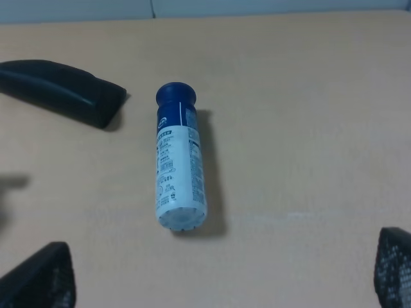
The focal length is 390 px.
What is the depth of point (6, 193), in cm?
45.2
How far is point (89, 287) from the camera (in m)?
0.377
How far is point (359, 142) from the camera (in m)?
0.488
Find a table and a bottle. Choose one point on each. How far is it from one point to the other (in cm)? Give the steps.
Table: pixel (307, 96), depth ≈ 54.6 cm
Bottle: pixel (179, 165), depth ≈ 38.7 cm
Gap across the image ≈ 19.0 cm
Depth gap = 54.6 - 38.7 = 15.9 cm
Distance = sqrt(gap across the image^2 + depth gap^2) = sqrt(19.0^2 + 15.9^2) = 24.8 cm
